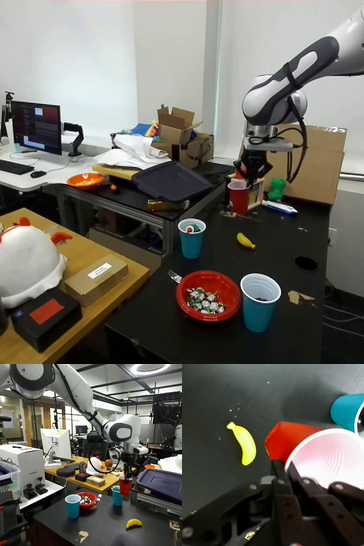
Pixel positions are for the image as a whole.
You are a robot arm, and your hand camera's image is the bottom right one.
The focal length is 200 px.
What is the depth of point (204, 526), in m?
0.088
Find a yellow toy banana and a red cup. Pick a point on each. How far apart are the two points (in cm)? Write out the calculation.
Yellow toy banana: pixel (246, 443), depth ≈ 40.4 cm
Red cup: pixel (290, 438), depth ≈ 17.7 cm
Difference in the image plane ≈ 3.8 cm
Depth difference = 40.4 - 17.7 = 22.7 cm
Total distance = sqrt(difference in the image plane^2 + depth difference^2) = sqrt(3.8^2 + 22.7^2) = 23.0 cm
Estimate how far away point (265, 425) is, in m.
0.421
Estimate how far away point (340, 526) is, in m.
0.081
